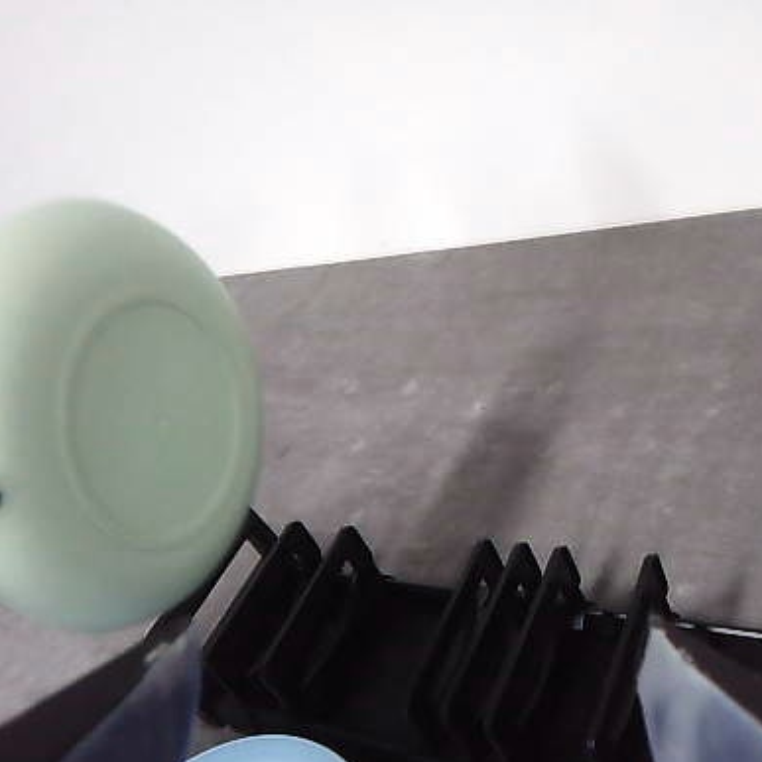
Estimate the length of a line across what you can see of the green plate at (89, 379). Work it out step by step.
Physical span ≈ 18.3 cm
Edge pixels: (90, 201), (90, 629)
Apparent span = 629 - 201 = 428 px
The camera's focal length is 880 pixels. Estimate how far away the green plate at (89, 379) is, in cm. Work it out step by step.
Distance from the camera = focal length * physical span / apparent span = 880 * 18.3 / 428 = 37.6 cm
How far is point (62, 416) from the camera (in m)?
0.357
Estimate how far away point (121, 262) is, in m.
0.377
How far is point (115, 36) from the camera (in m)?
0.872
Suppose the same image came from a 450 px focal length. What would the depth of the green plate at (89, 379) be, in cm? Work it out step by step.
Distance from the camera = focal length * physical span / apparent span = 450 * 18.3 / 428 = 19.2 cm
